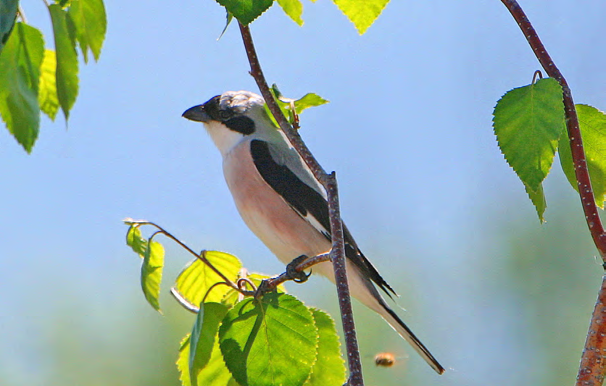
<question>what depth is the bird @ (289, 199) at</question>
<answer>0.557 m</answer>
